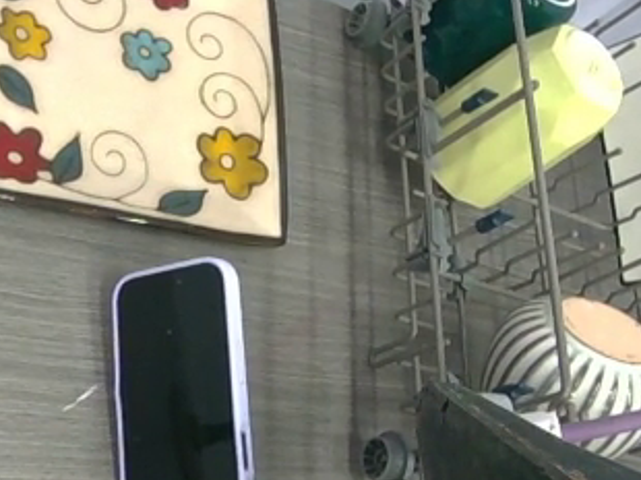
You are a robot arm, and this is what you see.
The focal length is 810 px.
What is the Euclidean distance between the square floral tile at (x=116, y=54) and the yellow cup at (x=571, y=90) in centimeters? 27.1
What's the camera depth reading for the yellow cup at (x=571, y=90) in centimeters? 50.8
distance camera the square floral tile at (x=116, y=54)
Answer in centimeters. 49.3
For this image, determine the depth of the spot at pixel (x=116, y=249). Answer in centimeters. 45.8
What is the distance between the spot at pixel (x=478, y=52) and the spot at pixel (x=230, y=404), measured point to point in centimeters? 30.3
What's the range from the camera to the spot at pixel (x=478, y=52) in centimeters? 56.4
